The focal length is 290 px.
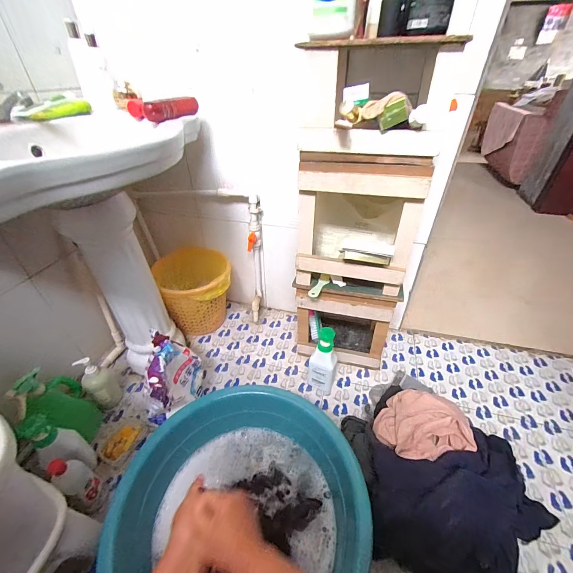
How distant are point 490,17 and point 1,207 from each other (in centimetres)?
92.0

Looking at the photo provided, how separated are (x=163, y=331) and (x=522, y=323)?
4.590 feet

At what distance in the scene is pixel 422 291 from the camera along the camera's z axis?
1.277 metres

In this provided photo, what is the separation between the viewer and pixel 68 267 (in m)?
0.851

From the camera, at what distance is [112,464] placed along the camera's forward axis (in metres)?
0.756

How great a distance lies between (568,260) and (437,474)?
188.5cm

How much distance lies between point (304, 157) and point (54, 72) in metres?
0.644

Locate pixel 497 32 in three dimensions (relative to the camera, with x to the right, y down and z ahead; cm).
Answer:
(43.4, -52.4, 59.3)

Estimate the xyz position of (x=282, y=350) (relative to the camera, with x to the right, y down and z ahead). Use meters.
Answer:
(-0.015, 0.238, 1.070)

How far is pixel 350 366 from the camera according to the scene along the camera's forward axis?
101.9 centimetres

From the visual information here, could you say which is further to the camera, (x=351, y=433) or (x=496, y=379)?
(x=496, y=379)

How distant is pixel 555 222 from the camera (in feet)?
6.406

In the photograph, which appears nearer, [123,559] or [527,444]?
[123,559]

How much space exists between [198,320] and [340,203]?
0.638 metres

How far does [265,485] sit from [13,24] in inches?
45.00

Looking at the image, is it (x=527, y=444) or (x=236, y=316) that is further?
(x=236, y=316)

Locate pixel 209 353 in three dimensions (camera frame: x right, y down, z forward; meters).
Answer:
(-0.282, 0.246, 1.054)

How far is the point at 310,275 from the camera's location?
833mm

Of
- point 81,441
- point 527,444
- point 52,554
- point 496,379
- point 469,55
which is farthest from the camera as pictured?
point 496,379

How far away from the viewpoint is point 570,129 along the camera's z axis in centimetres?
172.9

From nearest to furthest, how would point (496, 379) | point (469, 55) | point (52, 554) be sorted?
point (52, 554), point (469, 55), point (496, 379)

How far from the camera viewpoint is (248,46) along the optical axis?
73.3cm

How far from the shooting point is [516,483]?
661 millimetres
